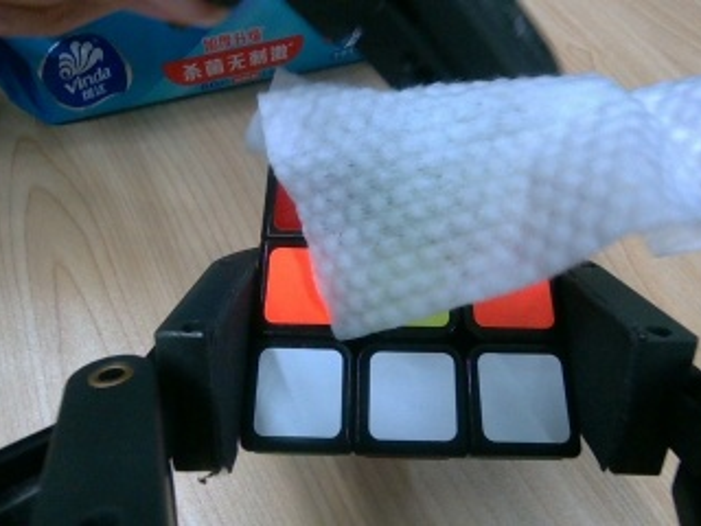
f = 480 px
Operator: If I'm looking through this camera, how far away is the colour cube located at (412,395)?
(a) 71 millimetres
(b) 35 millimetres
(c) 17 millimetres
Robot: (a)
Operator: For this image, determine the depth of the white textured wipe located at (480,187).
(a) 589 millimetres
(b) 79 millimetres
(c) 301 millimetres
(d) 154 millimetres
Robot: (b)
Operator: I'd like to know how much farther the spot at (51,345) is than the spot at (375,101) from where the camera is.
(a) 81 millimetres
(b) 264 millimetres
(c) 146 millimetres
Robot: (a)
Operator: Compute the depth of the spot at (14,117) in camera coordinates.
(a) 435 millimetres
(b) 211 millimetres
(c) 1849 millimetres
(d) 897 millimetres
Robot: (b)
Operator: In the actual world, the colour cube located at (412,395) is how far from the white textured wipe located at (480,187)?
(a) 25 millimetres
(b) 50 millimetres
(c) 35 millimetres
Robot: (c)
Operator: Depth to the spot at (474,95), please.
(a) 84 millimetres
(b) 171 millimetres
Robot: (a)
